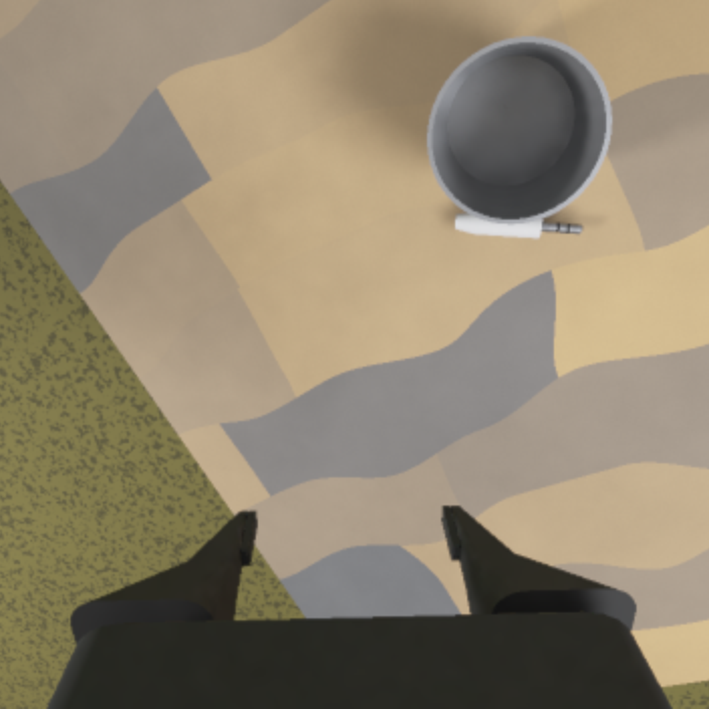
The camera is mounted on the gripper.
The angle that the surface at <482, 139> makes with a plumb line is 90°.
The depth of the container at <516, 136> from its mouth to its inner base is 1.8 inches.
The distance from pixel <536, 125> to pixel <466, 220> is 1.5 inches.
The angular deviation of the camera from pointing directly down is 28°.
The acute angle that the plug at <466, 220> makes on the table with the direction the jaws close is 3°.
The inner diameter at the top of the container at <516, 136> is 1.7 inches.
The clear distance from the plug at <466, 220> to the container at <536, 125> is 0.3 inches.
